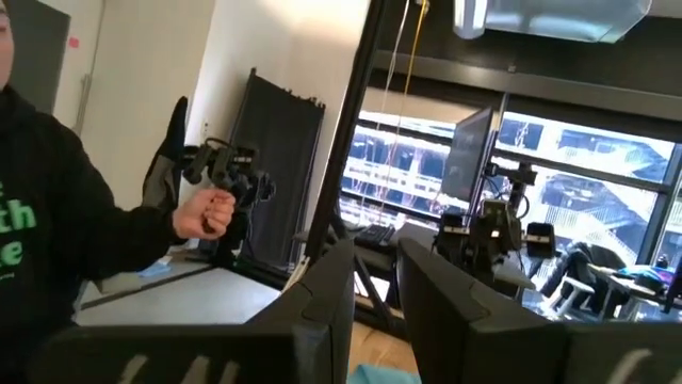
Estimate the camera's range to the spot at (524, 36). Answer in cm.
around 348.9 cm
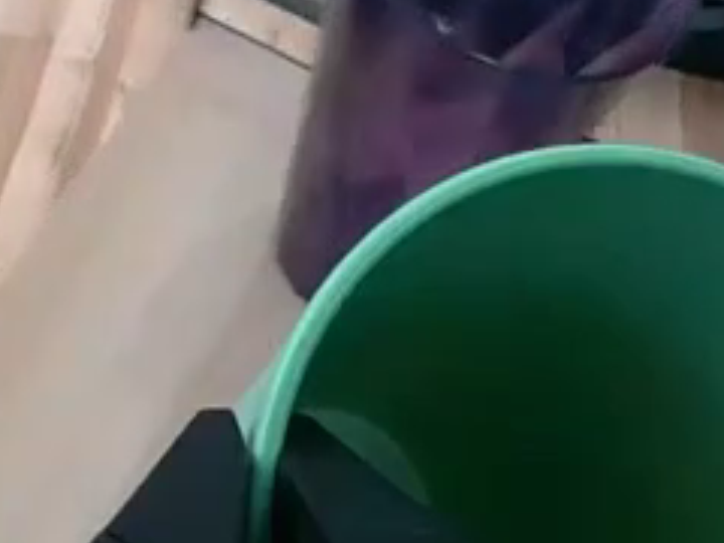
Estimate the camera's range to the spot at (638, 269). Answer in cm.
around 13.2 cm
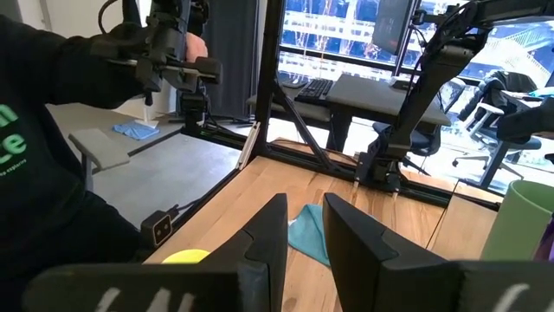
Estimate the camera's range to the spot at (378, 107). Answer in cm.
around 105.0 cm
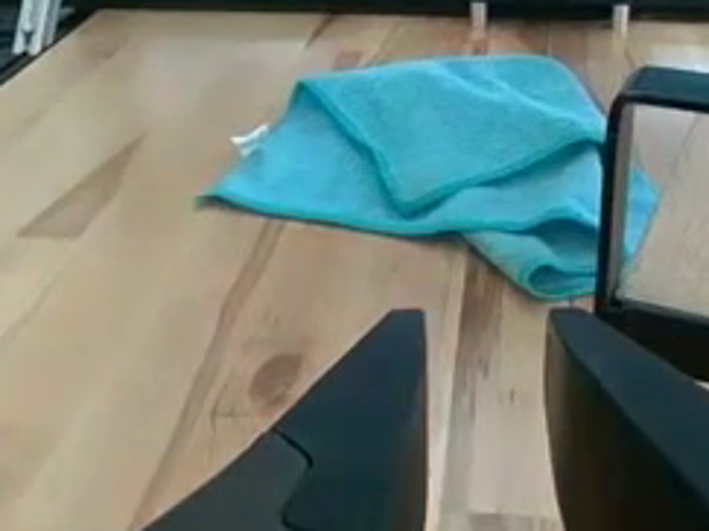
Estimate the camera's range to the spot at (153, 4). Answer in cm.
around 77.2 cm
